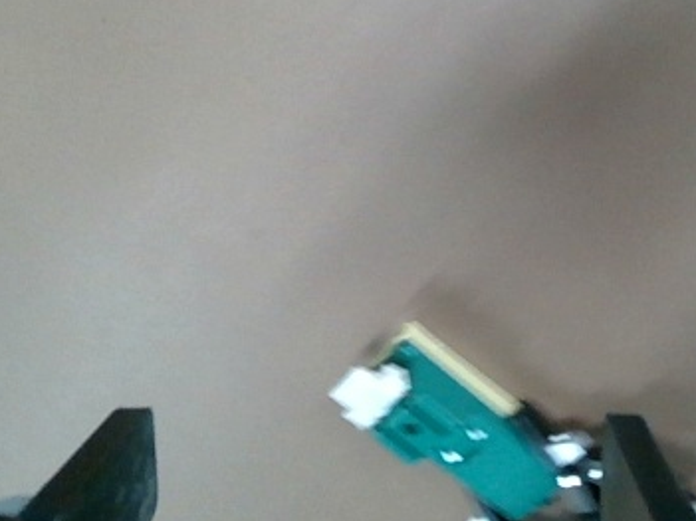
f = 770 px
left or right of the jaws: the load switch near x=443, y=416 Answer: right
what depth is the load switch near x=443, y=416 at Answer: 390 millimeters
